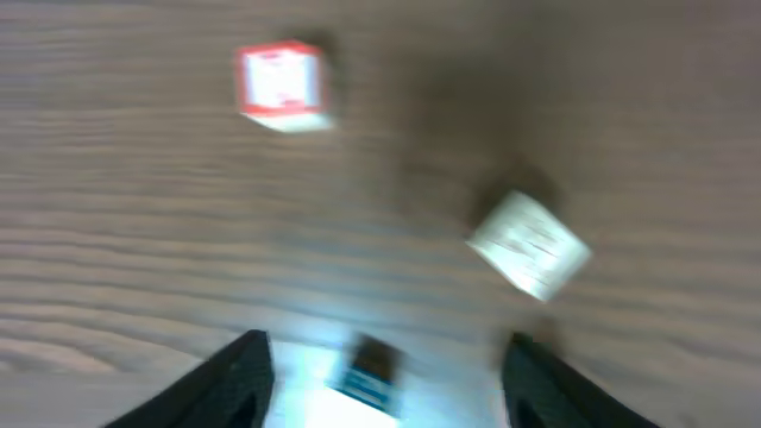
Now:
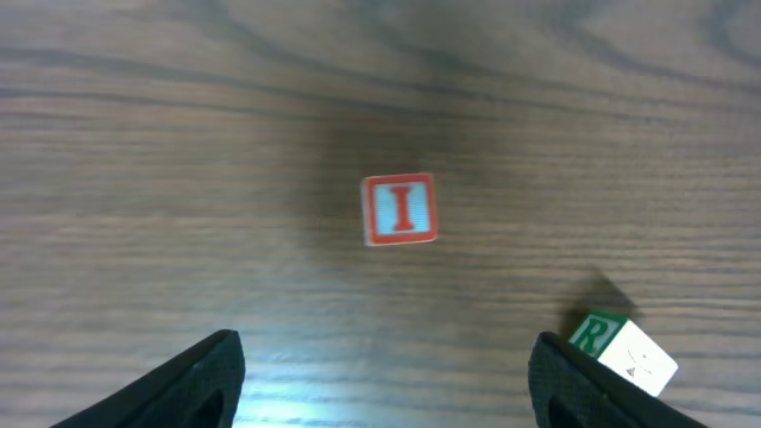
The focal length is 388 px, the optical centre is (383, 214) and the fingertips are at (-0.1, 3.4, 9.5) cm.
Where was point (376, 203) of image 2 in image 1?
[247, 73]
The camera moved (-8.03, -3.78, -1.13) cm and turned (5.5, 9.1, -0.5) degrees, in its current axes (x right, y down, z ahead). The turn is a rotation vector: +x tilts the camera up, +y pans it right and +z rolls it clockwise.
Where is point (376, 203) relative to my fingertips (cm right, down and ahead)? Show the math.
Same point in image 1: (247, 73)
Lens distortion: small
With the camera's turn undone = (247, 73) rotated by (-5.5, -9.1, 0.5) degrees = (180, 104)
Shift in x = 180 - 376 = -196 px
Pixels from centre = 180 - 383 = -203 px
Depth = (focal length * move right - pixels from centre * move ahead) / shift = (388 * (-8.03) - (-203) * (-1.13)) / (-196) = (-3115.64 - 229.39) / (-196) = -3345.03 / (-196) = 17.1 cm
Right of the camera = (x - centre x) * depth / focal length = (376 - 383) * 17.1 / 388 = -0.3 cm
Down from the camera = (y - centre y) * depth / focal length = (203 - 214) * 17.1 / 388 = -0.5 cm
From the fingertips = (right, down, depth) - fingertips = (-0.3, -0.5, 17.1) - (-0.1, 3.4, 9.5) = (-0.2, -3.9, 7.6) cm
Is that point where the fingertips would close? no
